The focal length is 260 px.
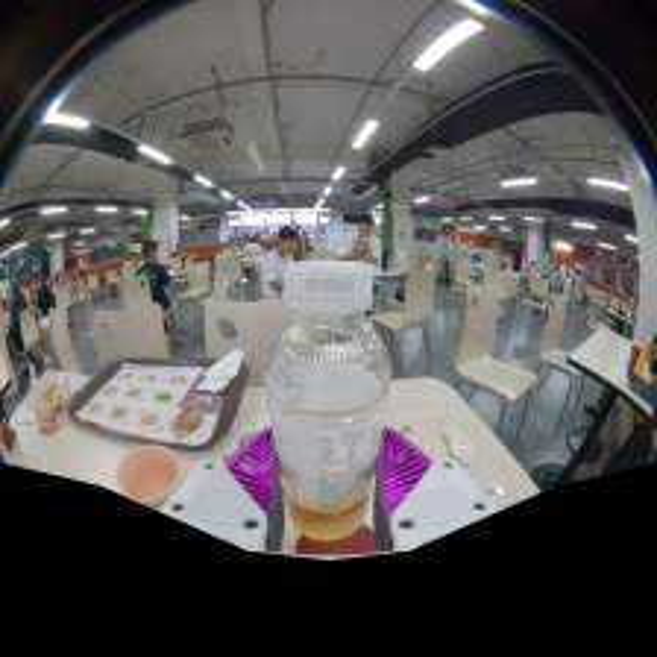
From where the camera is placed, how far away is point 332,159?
5.934 meters

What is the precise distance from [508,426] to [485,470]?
155.8 centimetres

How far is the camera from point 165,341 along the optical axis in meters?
0.722

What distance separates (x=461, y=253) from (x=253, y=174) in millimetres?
6252

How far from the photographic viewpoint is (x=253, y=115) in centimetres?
333.1

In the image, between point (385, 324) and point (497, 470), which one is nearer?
point (497, 470)

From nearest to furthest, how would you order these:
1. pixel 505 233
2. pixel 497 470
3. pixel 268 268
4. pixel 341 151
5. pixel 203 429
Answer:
pixel 497 470, pixel 203 429, pixel 268 268, pixel 341 151, pixel 505 233

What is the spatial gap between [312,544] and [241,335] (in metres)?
0.627

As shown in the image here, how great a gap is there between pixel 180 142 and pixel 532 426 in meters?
5.725

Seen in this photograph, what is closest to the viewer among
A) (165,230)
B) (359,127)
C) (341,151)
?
(359,127)

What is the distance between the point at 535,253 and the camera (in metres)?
5.443

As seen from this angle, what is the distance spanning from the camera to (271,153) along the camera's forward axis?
5.185m

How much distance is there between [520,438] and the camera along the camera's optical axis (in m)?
1.210

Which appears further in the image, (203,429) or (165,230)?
(165,230)

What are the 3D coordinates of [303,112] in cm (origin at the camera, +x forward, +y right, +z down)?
(351.2, -48.0, -405.3)

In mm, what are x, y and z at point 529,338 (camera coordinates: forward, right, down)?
(2815, 2864, 159)

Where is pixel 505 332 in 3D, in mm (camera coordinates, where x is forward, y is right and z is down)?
(3084, 2577, 76)

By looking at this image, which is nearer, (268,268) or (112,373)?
(112,373)

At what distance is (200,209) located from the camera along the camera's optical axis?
21.437 feet

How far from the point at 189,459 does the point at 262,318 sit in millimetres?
505

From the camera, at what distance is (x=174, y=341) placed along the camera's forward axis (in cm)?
278.0

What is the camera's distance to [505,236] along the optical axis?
6311mm

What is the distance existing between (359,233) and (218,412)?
2.634 metres
